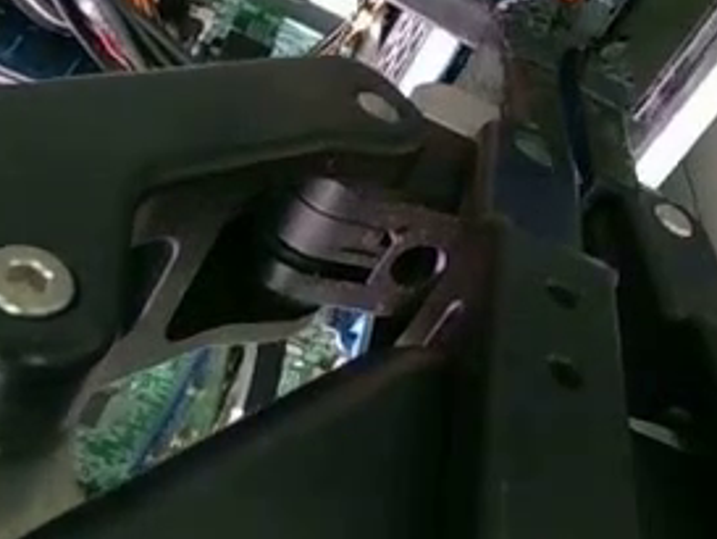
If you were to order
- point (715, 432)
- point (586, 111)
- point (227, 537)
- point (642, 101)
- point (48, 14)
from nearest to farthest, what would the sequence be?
1. point (227, 537)
2. point (715, 432)
3. point (586, 111)
4. point (642, 101)
5. point (48, 14)

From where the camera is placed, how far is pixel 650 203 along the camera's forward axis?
4.82 inches

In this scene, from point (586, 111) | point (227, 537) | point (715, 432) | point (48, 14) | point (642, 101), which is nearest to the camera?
point (227, 537)

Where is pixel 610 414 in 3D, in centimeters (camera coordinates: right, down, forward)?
(1.9, 1.1, 8.0)

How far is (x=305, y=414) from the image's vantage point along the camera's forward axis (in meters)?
0.079

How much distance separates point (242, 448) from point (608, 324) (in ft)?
0.110

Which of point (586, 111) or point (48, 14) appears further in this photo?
point (48, 14)

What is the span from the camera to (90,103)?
0.091m

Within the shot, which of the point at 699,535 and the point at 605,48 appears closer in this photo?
the point at 699,535

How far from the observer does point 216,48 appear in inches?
12.14

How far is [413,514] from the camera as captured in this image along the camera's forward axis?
7.5 cm

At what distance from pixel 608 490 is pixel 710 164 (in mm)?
221

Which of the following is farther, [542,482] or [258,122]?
[258,122]

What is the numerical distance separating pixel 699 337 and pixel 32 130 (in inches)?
2.41

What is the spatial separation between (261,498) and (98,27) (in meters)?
0.202

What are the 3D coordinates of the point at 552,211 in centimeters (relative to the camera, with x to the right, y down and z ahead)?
(2.0, -0.6, 10.6)

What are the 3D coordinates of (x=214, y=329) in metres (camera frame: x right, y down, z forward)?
(-0.014, 0.006, 0.109)

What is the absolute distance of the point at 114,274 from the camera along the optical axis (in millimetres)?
77

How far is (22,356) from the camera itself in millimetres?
69

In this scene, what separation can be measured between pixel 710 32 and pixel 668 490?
0.088m

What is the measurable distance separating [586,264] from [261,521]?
0.135 ft

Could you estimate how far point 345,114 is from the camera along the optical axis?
0.106 m

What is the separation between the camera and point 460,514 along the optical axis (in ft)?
0.231
